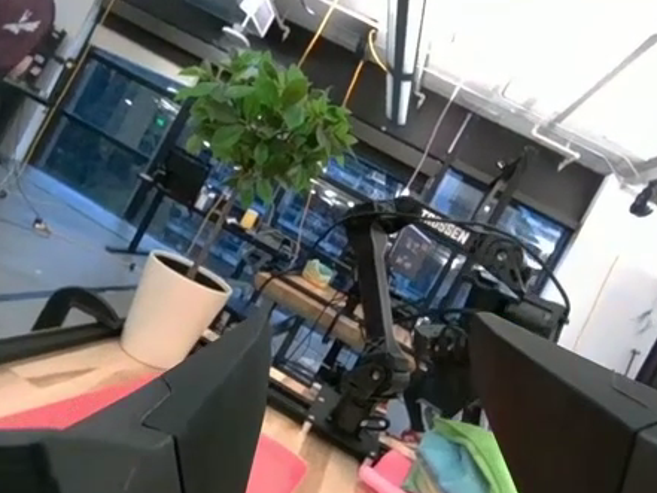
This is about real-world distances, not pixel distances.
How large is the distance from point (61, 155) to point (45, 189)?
41.2cm

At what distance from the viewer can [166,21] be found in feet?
16.284

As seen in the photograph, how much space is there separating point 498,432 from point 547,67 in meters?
4.260

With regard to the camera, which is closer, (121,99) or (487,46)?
(487,46)

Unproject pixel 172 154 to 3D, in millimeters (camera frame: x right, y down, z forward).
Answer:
(-1438, -846, 4417)

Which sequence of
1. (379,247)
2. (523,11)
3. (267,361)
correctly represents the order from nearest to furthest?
(267,361) < (379,247) < (523,11)

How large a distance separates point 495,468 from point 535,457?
61.9 cm

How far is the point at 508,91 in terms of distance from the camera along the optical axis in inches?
169.50

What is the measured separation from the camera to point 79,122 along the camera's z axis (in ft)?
16.762

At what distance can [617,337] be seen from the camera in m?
4.364

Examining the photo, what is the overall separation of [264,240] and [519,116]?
8.656 feet

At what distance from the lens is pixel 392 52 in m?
4.024

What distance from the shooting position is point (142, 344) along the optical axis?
670mm

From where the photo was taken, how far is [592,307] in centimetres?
444.6

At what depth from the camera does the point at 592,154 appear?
4.419m

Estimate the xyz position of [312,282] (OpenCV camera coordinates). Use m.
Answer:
(-0.085, 0.183, 2.459)

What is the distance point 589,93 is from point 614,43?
58.5cm

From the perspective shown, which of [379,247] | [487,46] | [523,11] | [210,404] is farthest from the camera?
[487,46]

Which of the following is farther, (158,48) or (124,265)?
(158,48)

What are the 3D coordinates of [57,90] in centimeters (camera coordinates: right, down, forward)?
(-268.4, -154.6, 472.4)

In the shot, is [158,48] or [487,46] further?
[158,48]

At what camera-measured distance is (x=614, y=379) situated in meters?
0.073

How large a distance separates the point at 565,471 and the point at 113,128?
221.93 inches
